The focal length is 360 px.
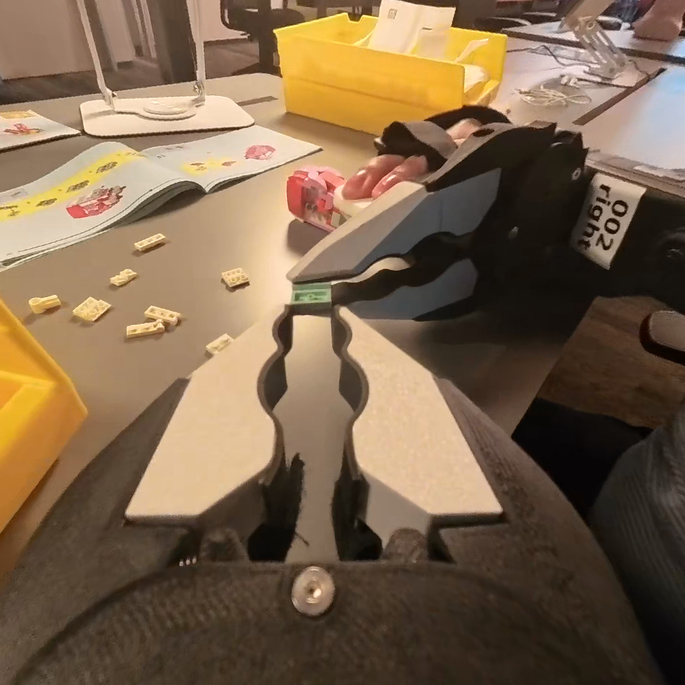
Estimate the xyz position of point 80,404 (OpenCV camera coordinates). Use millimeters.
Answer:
(-112, 26, 146)

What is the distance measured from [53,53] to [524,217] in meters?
4.471

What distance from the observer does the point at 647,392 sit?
1185 millimetres

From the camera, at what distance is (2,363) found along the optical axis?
129mm

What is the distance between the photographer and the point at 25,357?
12.4 cm

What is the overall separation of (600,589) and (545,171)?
17.1 cm

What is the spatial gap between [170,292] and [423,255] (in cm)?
18.0

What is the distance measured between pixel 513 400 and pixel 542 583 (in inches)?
7.22

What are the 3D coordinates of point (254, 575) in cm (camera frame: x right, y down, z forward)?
(-1.3, 3.3, 5.1)

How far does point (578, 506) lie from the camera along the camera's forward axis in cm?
28.3

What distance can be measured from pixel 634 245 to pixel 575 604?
0.174m

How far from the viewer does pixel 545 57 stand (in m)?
1.123

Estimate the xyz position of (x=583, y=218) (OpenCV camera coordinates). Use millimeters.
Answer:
(124, -65, 200)

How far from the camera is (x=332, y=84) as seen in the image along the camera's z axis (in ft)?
1.708

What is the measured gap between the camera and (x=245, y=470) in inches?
2.75

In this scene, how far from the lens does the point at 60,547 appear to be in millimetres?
55

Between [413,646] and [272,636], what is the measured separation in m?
0.018

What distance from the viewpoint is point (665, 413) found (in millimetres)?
1133
